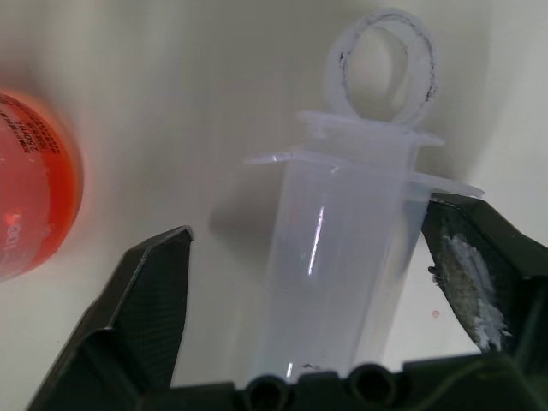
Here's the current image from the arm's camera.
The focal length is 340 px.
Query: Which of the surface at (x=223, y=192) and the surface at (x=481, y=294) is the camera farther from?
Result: surface at (x=223, y=192)
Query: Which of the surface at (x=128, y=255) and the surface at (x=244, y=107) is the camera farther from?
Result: surface at (x=244, y=107)
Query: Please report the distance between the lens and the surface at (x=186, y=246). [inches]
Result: 3.9
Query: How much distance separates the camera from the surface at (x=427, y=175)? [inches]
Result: 3.3
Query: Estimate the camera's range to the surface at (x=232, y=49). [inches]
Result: 3.9
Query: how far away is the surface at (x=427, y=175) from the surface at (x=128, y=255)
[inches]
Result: 2.9
